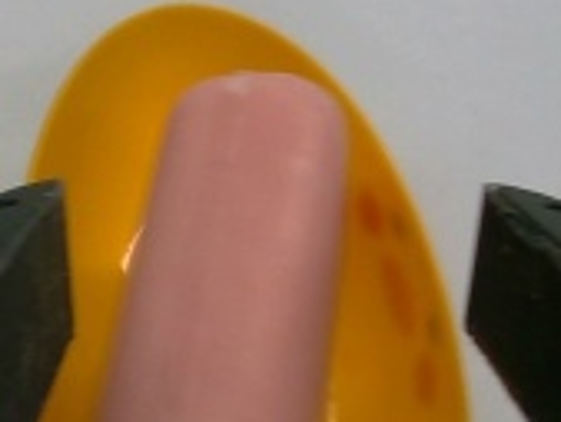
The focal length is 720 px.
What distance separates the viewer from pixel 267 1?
217mm

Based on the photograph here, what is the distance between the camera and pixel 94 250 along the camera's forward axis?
13.9 cm

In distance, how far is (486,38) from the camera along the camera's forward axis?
221 millimetres

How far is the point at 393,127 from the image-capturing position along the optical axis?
203 millimetres

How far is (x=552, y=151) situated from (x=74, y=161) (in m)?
0.134

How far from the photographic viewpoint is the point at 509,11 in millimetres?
226

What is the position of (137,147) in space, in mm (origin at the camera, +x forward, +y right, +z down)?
(149, -30, -13)

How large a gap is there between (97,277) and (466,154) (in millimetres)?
111

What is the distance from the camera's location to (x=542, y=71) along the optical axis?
0.714 ft

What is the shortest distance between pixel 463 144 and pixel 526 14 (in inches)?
2.05

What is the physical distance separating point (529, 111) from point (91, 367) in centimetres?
14.7

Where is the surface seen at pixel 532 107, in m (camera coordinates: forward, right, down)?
(0.212, 0.071, -0.029)

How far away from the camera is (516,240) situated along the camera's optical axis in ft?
0.312

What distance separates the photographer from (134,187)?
0.149m

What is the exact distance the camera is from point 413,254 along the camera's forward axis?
0.418 feet

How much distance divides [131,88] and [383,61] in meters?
0.091

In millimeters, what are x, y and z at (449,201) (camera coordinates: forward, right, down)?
(196, 44, -2)
